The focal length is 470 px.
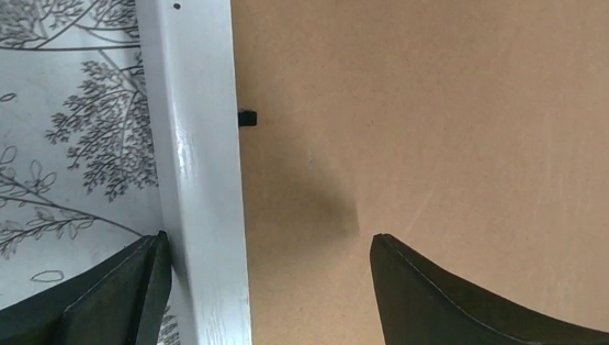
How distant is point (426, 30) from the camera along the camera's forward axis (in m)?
0.159

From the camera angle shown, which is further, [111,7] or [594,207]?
[594,207]

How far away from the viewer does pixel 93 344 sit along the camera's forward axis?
0.283 ft

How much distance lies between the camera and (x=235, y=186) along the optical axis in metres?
0.136

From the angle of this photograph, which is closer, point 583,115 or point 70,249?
point 70,249

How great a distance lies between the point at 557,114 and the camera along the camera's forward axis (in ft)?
0.668

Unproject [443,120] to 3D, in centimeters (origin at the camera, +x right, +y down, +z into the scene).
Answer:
(5.0, -1.9, 17.4)

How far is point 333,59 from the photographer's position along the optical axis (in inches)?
5.77

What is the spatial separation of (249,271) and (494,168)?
4.24 inches

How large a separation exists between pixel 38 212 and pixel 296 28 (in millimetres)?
91

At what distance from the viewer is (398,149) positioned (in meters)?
0.169

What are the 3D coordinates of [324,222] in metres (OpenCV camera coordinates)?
(0.006, 0.017, 0.163)

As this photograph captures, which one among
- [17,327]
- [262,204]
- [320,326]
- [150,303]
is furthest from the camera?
[320,326]

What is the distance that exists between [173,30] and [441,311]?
91mm

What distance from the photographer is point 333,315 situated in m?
0.178

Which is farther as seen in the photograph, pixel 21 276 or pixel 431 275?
pixel 21 276

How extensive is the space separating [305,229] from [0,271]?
0.093m

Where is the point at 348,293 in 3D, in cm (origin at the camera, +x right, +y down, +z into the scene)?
(1.6, 4.6, 17.8)

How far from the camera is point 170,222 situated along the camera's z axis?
0.142 m

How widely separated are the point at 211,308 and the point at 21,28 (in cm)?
9.4

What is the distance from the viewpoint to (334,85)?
149 mm

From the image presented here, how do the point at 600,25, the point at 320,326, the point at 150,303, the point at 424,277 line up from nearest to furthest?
the point at 424,277, the point at 150,303, the point at 320,326, the point at 600,25

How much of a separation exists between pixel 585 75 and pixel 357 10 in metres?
0.119
